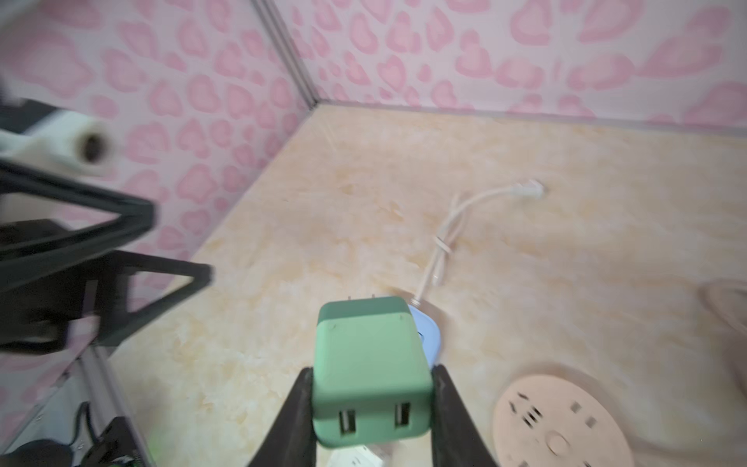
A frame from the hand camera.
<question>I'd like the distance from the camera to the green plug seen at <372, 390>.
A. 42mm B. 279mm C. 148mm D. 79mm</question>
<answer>D</answer>
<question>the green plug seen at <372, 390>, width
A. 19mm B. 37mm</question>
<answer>B</answer>
